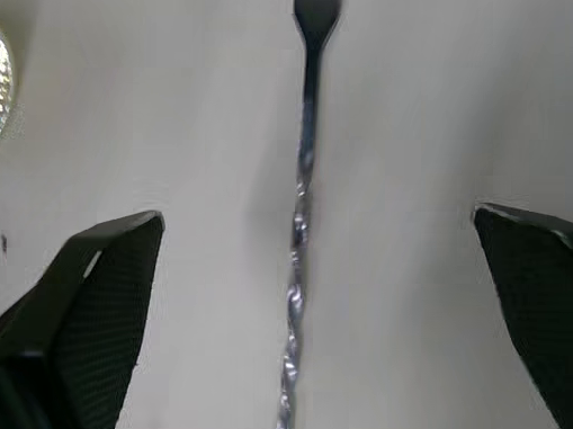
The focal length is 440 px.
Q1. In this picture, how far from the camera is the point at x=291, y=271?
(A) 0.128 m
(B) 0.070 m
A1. (A)

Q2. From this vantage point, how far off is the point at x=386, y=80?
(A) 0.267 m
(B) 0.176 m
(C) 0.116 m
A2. (C)

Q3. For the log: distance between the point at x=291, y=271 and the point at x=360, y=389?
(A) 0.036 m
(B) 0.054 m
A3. (A)

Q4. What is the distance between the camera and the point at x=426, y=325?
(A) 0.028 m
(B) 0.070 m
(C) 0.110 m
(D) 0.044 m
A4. (C)

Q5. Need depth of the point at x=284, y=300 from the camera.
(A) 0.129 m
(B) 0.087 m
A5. (A)

